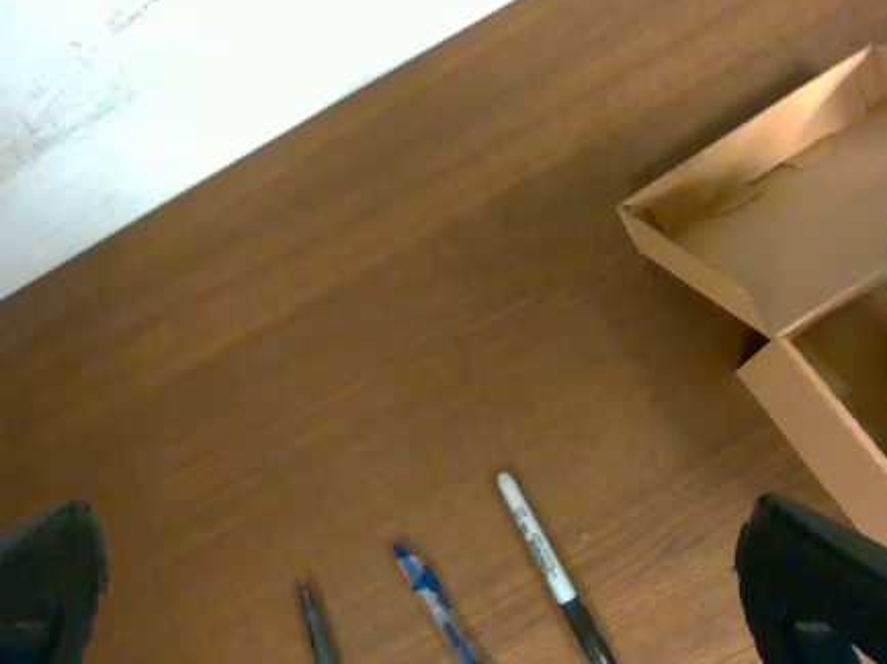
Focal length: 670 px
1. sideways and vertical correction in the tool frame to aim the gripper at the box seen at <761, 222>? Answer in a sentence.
The gripper should go 20.5 cm to the right and 6.6 cm down.
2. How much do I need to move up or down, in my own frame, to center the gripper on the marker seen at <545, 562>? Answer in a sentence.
Jog 26.3 cm down.
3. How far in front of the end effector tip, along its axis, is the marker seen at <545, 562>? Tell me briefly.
23.1 cm or so.
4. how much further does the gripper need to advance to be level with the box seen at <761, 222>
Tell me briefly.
31.6 cm in the pointing direction.
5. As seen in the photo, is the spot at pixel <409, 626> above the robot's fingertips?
No.
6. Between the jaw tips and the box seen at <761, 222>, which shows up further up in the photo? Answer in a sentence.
The box seen at <761, 222> is further up in the photo.
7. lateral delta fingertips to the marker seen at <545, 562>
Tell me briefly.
About 7.4 cm to the right, I think.
